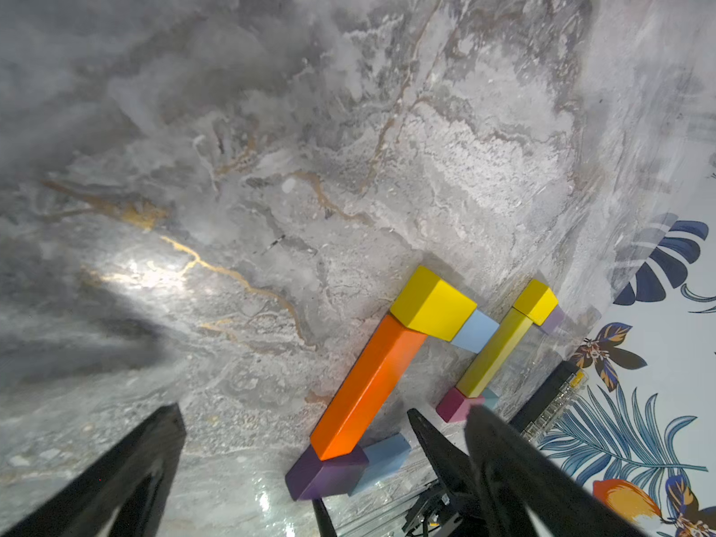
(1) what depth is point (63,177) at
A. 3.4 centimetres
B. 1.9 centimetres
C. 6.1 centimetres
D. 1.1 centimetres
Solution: C.
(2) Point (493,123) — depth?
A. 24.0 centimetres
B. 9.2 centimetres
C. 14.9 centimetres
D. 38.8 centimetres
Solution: C.
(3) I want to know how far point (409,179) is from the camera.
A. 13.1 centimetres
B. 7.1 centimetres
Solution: A.
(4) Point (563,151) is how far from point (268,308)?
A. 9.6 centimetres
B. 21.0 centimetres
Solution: B.
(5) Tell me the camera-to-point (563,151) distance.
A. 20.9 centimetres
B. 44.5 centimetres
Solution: A.
